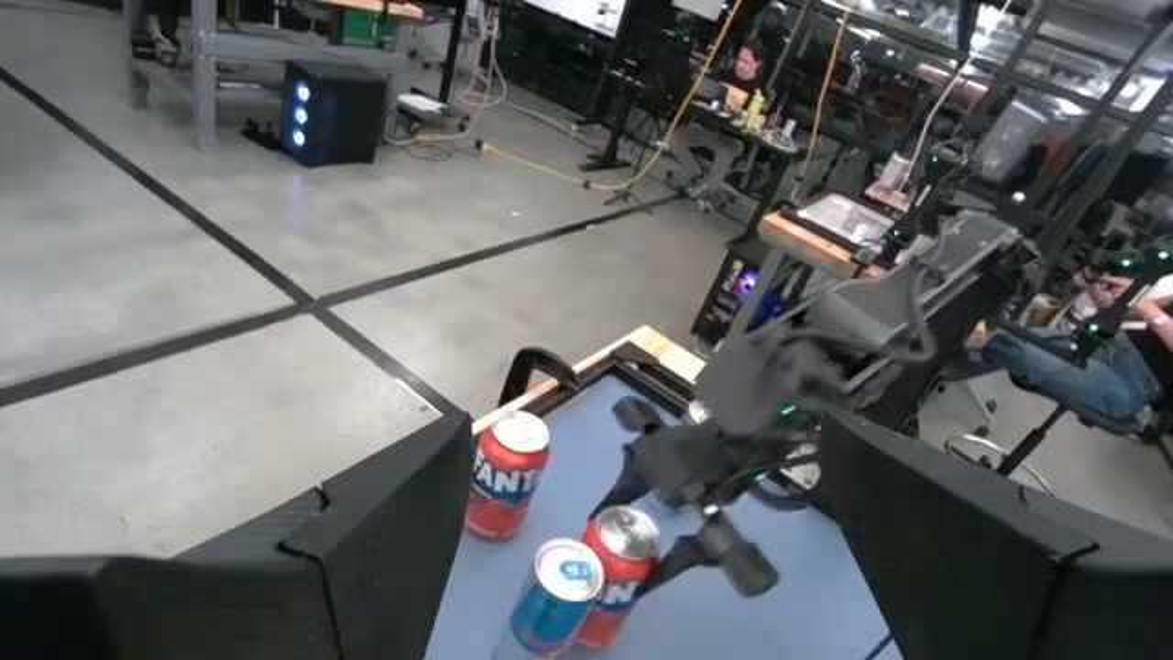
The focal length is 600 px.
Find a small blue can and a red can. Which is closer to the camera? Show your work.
Small blue can: at (563, 585), depth ≈ 41.5 cm
Red can: at (515, 440), depth ≈ 52.8 cm
Compare the depths: 41.5 < 52.8
Answer: small blue can
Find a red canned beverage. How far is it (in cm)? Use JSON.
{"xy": [620, 538], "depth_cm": 47.6}
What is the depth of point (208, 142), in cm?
268.1
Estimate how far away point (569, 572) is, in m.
0.42
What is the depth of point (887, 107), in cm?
381.1
